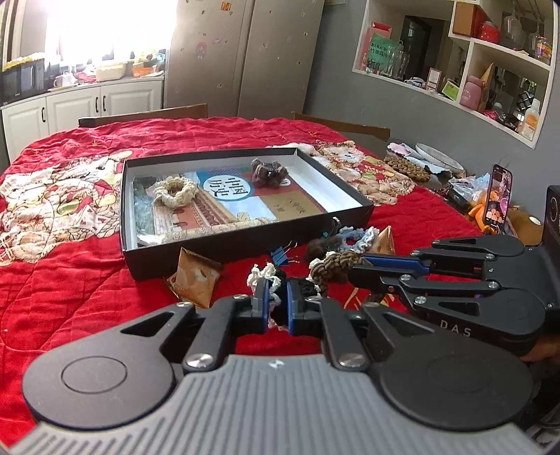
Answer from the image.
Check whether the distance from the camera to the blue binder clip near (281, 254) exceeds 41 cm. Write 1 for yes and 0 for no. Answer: 0
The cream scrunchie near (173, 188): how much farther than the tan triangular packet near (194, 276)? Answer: Approximately 14.1 cm.
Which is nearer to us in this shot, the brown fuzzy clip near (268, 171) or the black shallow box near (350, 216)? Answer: The black shallow box.
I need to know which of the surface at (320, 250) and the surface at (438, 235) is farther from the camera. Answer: The surface at (438, 235).
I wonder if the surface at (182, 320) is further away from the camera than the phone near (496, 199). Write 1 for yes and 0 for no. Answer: 0
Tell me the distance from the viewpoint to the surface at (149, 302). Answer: Approximately 21.1 cm.
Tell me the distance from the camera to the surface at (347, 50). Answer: Approximately 129.0 cm.
